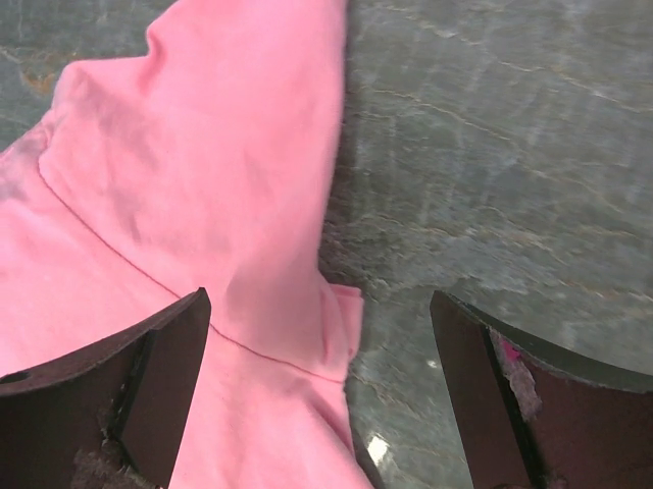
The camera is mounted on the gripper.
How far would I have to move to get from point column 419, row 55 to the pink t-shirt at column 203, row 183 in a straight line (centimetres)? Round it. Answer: 11 centimetres
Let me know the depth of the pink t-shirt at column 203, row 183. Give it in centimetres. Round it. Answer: 19 centimetres
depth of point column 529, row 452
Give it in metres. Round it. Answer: 0.08 metres
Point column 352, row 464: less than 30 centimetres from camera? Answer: Yes
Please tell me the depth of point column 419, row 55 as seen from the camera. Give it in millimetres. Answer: 178 millimetres
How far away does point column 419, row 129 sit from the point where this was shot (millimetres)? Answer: 180 millimetres
